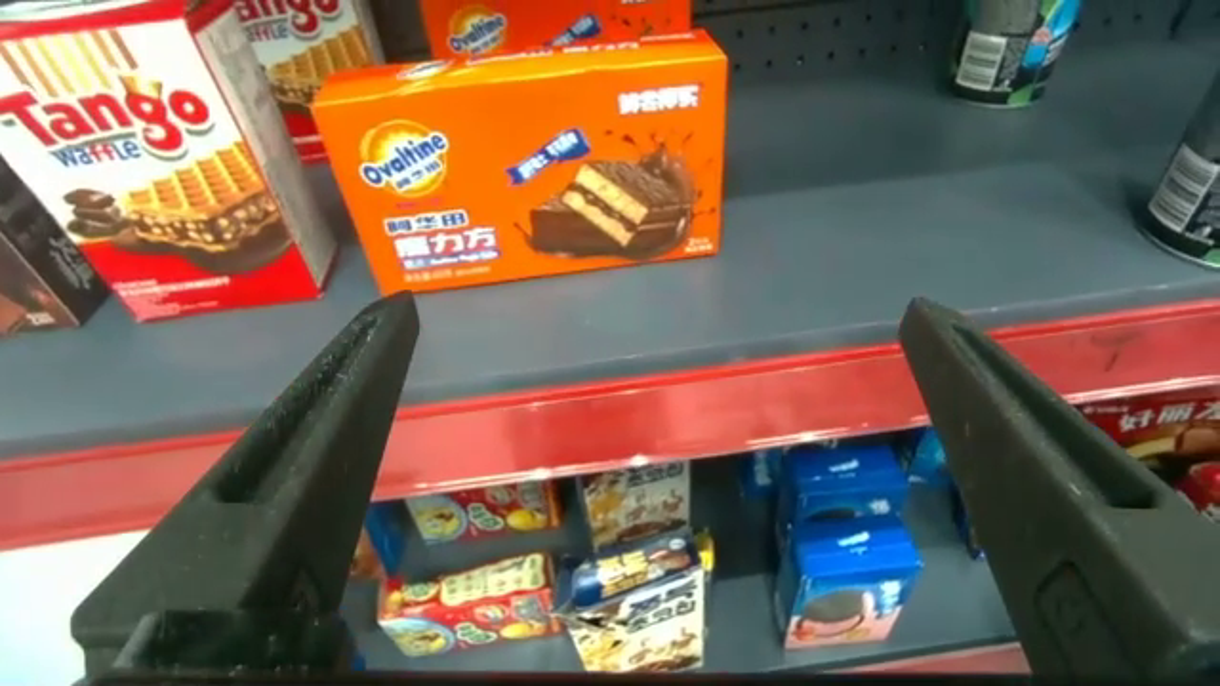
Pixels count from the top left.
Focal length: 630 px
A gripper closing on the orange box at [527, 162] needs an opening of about 10.1 cm.
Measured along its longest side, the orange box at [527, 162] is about 17.1 cm.
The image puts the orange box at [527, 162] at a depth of 27.6 cm.
